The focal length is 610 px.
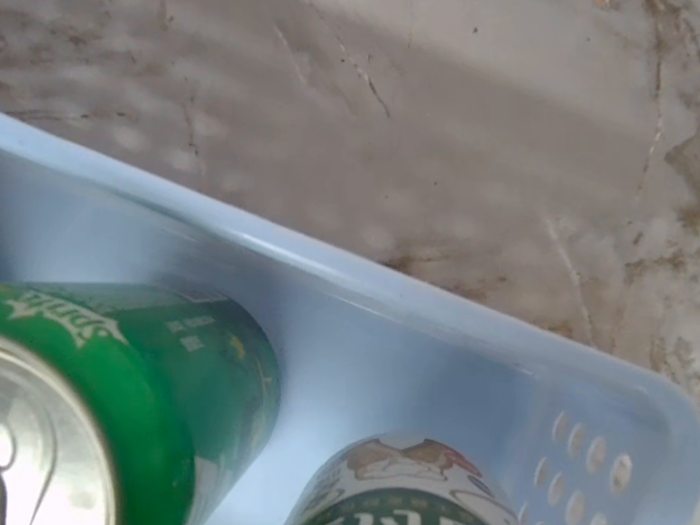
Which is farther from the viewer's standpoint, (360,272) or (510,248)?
(510,248)

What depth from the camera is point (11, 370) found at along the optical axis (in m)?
0.100

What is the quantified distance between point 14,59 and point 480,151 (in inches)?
6.20

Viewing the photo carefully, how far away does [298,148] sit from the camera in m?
0.214

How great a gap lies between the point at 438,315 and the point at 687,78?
13.8cm

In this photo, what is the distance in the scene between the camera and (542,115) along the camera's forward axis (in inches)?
8.18

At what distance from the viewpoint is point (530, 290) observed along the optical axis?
0.675 feet

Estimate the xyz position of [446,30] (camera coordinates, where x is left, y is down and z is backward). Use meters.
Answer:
(-0.032, -0.069, -0.211)

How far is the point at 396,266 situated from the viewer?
21.0 centimetres

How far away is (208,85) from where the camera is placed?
21.7 cm

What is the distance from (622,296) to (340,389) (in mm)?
101

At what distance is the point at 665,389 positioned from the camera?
0.398 ft

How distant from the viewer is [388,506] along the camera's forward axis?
10.2cm

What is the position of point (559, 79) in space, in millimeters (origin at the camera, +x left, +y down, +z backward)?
(-70, -55, -208)

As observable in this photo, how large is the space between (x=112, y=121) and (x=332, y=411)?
117 millimetres

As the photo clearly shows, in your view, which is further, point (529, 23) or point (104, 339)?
point (529, 23)

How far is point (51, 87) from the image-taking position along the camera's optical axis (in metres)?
0.222

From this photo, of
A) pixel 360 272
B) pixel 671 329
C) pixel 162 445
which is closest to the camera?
pixel 162 445

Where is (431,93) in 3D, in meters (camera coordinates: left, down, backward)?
(-0.028, -0.050, -0.211)

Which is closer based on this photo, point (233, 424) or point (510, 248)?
point (233, 424)

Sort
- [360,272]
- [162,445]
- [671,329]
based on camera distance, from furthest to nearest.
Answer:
1. [671,329]
2. [360,272]
3. [162,445]

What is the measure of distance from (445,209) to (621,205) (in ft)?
0.194
